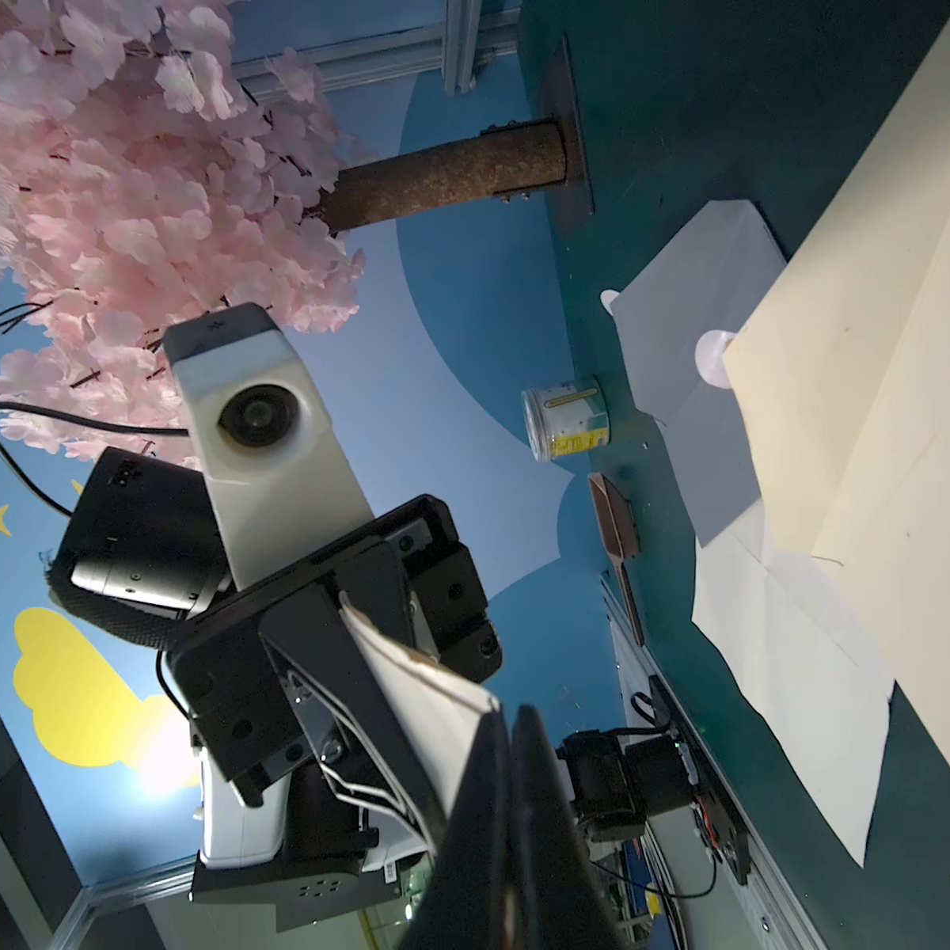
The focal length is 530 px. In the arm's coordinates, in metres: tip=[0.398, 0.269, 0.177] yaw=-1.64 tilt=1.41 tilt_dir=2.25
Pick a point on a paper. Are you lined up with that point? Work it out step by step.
Paper: pixel (811, 674)
Where the gripper would land if lowered straight down: right of the image
Gap right in the image ≈ 0.028 m (as if seen from straight overhead; perspective puts the point's pixel left of the landing spot)
Gap up in the image ≈ -0.218 m
Image right, in the arm's axes = (cos(yaw), sin(yaw)) = (cos(-1.64), sin(-1.64)) = (-0.069, -0.998)
Image up, in the arm's axes = (-sin(yaw), cos(yaw)) = (0.998, -0.069)
Move = gap right · image right + gap up · image up = 0.028 · (-0.069, -0.998) + (-0.218) · (0.998, -0.069) = (-0.219, -0.013) m
Target = tip + move = (0.398, 0.269) + (-0.219, -0.013) = (0.179, 0.256) m
Distance to move = √((-0.219)² + (-0.013)²) = 0.219 m
Lined up (within 0.02 m)? 0.219 ≥ 0.02, so no
